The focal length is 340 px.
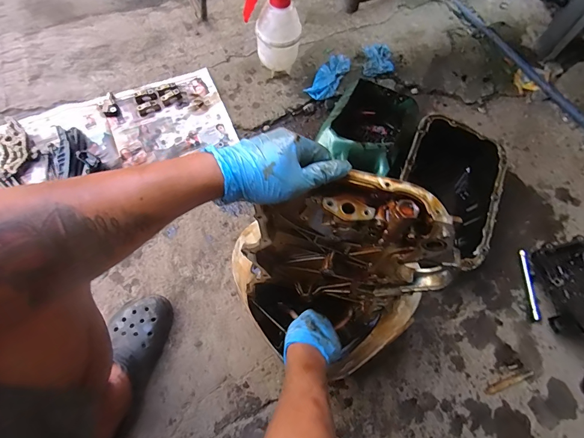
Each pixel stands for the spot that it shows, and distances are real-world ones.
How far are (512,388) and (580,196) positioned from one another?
0.522 meters

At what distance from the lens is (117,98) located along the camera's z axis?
0.895 m

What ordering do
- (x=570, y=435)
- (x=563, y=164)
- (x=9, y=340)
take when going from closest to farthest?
(x=9, y=340) < (x=570, y=435) < (x=563, y=164)

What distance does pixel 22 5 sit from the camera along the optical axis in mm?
985

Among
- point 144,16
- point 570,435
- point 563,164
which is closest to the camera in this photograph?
point 570,435

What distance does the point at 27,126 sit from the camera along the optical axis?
2.774ft

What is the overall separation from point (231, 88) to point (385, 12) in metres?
0.560

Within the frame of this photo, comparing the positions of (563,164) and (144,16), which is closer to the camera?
(563,164)

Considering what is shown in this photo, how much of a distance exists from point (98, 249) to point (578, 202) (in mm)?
1051

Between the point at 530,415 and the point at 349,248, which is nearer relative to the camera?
the point at 349,248

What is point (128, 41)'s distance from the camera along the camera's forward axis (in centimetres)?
95.2

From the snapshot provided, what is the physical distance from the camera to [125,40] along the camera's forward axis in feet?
3.126

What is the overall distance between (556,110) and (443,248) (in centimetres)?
87.0

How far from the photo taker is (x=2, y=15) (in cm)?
97.9

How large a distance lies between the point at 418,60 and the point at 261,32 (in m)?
0.483

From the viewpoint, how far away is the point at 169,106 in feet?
2.946

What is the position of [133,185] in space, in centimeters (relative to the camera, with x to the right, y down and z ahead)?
(-12.9, -2.7, 27.7)

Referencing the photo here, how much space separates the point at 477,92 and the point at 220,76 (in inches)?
28.93

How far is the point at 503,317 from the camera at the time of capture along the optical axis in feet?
2.364

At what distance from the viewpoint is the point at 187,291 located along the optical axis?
2.353 feet

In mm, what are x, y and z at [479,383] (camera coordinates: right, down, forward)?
(374, 328, 678)

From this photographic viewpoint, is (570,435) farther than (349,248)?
Yes

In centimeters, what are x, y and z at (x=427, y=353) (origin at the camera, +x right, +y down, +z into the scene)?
(27.3, 27.0, 68.5)
